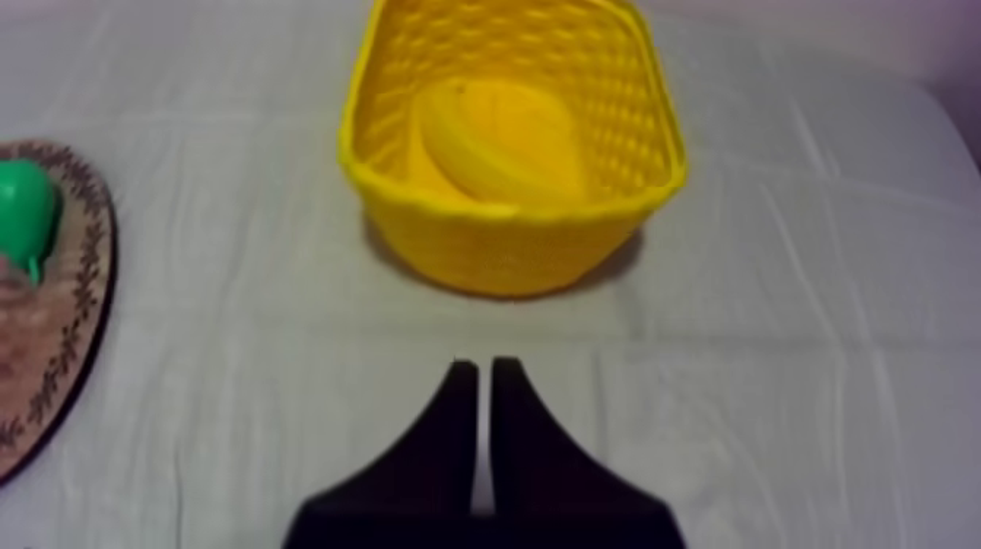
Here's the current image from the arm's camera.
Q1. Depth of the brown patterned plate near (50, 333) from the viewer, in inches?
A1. 11 inches

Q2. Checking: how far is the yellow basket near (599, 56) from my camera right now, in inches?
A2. 15 inches

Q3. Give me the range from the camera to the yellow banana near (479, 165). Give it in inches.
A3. 15 inches

